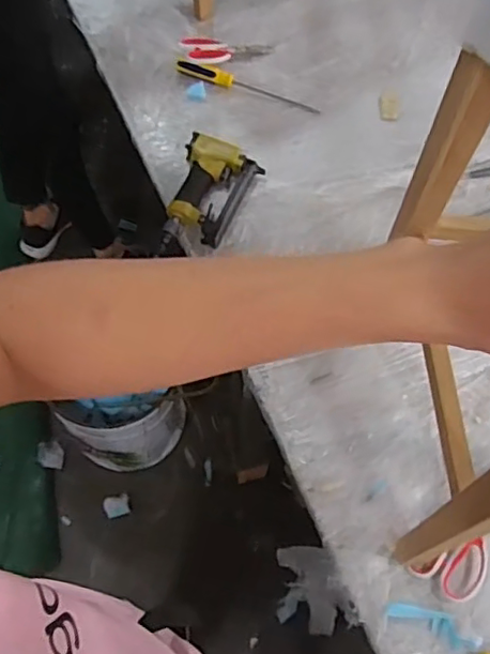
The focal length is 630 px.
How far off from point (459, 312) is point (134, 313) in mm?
146

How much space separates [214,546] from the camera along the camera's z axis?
1373mm

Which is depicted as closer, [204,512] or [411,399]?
[411,399]

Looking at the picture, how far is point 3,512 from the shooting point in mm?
1424

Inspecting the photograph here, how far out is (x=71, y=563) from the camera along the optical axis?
4.417ft

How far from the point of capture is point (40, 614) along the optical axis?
0.325m

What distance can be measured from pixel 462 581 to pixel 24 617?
2.156ft

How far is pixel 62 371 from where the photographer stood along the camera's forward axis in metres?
0.311

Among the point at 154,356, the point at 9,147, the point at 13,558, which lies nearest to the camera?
the point at 154,356

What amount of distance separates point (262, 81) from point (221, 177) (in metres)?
0.266

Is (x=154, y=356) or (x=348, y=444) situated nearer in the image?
(x=154, y=356)

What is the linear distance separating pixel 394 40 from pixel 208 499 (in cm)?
105.5

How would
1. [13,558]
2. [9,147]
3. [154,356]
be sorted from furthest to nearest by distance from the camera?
[9,147]
[13,558]
[154,356]

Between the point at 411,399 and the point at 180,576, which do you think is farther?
the point at 180,576

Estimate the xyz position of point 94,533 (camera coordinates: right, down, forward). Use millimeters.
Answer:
(-329, 456, 1366)

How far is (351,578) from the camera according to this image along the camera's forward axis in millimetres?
805

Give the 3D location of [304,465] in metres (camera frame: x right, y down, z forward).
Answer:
(0.084, 0.196, 0.874)

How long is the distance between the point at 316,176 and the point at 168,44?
1.330 feet

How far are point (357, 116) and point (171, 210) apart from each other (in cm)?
40.3

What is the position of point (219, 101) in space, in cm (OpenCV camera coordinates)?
(-4.6, -42.3, 119.7)

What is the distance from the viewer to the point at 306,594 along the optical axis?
1301 millimetres

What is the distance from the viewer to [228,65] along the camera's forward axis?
123.3 cm

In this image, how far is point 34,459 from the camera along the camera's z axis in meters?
1.446
